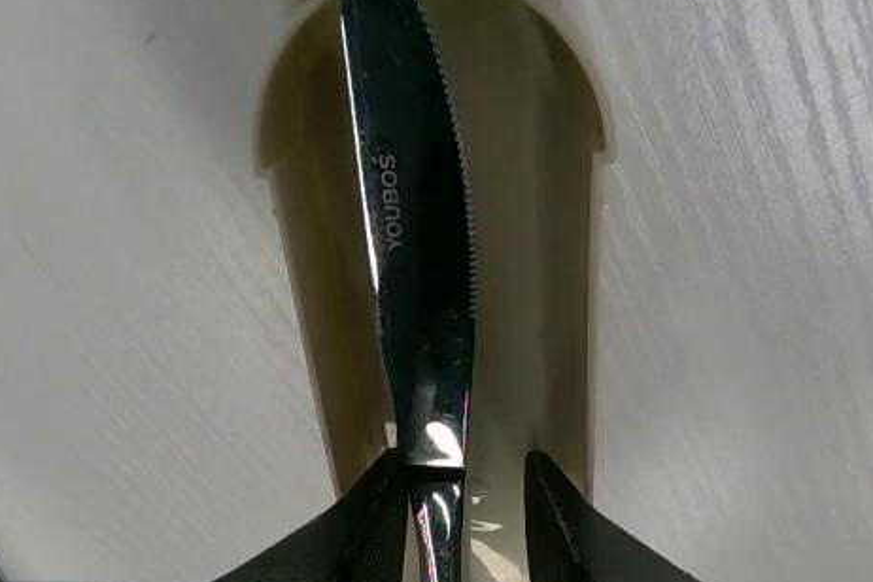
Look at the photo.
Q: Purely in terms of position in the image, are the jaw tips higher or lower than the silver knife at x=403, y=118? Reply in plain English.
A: In the image, the jaw tips appear lower than the silver knife at x=403, y=118.
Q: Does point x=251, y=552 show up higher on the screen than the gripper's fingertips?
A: No.
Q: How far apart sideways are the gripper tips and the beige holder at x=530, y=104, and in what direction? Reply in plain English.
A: The sideways correction needed to align the end effector with the beige holder at x=530, y=104 is 1.1 centimeters right.
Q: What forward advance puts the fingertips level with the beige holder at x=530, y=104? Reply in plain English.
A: The fingertips would draw even with the beige holder at x=530, y=104 after a forward move of 2.6 centimeters.
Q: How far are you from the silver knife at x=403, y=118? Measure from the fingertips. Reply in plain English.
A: Right now, the silver knife at x=403, y=118 is 7.1 centimeters from the gripper tips.
